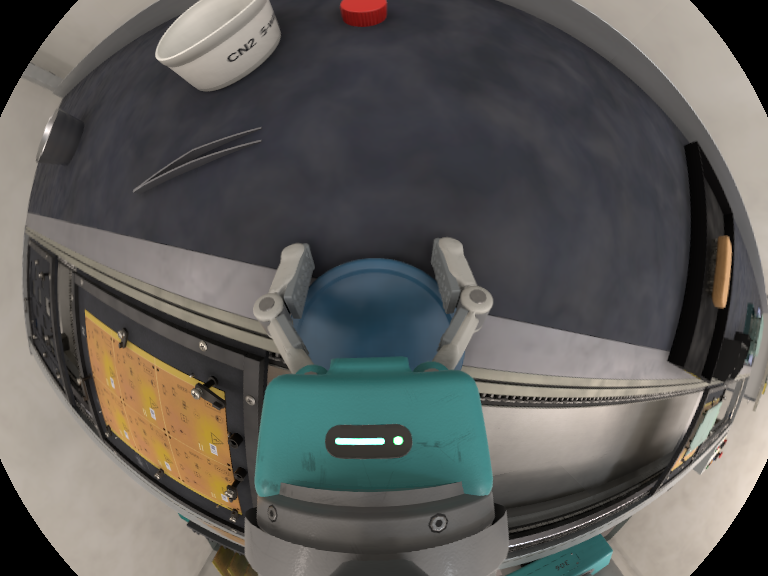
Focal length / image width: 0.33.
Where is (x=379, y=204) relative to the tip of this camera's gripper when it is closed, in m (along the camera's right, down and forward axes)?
(0.003, -0.029, 0.008)

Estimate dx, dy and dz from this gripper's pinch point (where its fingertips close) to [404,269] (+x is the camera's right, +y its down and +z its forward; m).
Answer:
(0.016, 0.006, 0.002)

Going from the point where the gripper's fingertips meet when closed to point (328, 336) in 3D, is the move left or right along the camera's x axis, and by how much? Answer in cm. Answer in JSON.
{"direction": "left", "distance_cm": 2.3}

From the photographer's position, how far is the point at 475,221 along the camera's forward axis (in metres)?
0.128

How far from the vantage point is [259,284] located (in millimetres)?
131

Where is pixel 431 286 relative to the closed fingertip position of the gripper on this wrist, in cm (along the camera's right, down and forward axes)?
(2.9, 1.4, 0.2)

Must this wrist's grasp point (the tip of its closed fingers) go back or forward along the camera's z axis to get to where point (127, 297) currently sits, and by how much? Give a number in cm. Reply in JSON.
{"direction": "forward", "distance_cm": 1.9}

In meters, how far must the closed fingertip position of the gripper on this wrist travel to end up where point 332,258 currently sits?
0.024

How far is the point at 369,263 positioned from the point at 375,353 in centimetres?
4.6

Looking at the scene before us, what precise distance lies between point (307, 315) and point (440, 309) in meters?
0.067

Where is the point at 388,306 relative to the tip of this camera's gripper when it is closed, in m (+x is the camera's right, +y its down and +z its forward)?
(0.008, 0.024, 0.005)

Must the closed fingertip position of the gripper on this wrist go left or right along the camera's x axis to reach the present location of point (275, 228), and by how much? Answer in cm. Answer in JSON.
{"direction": "left", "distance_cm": 5.4}

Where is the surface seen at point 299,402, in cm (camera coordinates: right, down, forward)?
(-2.0, 2.7, 5.4)

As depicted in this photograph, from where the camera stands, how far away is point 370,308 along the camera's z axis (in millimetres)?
124

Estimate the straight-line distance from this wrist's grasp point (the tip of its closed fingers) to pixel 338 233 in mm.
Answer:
25

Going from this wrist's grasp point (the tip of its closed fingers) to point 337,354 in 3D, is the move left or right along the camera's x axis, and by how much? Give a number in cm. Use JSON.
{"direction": "left", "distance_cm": 1.8}

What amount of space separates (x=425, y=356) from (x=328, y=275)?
6.4 cm

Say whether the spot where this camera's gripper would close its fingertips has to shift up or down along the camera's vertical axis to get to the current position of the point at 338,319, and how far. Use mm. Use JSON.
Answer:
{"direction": "down", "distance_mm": 30}

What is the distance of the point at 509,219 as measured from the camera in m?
0.128

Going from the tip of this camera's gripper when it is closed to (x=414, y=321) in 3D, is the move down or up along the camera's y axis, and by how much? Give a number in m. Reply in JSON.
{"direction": "down", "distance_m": 0.031}
